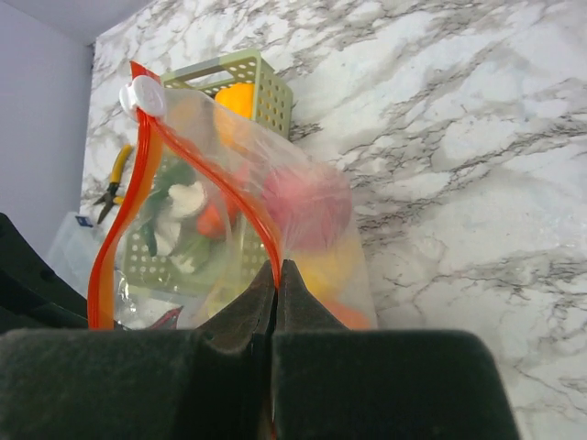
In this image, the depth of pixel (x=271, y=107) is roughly 425 mm.
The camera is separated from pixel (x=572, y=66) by 313 mm.
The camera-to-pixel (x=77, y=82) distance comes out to 788 mm.
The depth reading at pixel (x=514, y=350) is 311 mm.
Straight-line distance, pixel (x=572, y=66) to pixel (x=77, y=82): 886 mm.
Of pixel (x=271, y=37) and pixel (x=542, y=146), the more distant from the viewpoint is pixel (x=271, y=37).
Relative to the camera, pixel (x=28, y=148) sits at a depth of 700 mm.
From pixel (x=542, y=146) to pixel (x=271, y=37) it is 369 mm.
